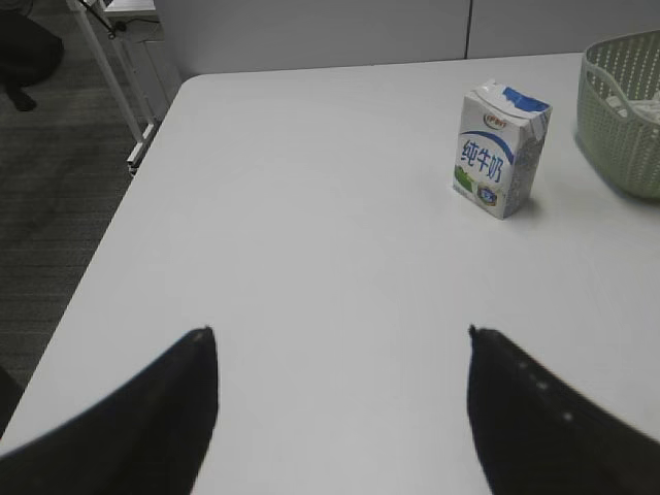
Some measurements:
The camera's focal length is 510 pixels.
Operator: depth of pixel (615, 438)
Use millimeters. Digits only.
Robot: 74
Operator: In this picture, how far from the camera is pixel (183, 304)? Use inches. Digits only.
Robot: 17.0
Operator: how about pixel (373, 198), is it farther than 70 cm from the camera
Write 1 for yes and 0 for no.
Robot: 0
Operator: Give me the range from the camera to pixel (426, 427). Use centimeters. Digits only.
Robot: 33.8
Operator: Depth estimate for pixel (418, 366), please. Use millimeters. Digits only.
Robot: 368
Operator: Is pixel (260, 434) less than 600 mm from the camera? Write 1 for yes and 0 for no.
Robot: 1
